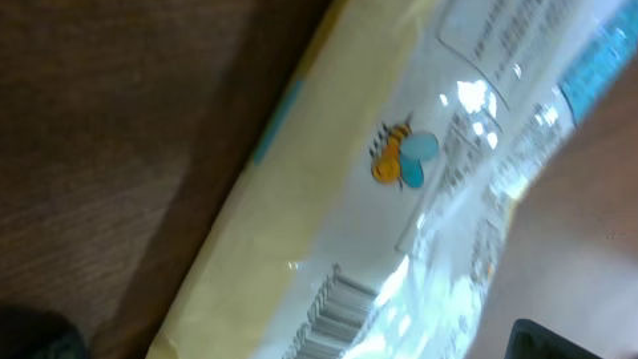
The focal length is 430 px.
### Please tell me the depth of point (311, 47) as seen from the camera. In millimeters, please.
approx. 109mm

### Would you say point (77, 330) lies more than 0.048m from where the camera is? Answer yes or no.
yes

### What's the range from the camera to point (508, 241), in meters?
approx. 0.212m

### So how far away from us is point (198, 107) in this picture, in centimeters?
approx. 9.8cm

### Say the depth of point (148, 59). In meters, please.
approx. 0.088m

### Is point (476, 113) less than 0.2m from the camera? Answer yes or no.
yes

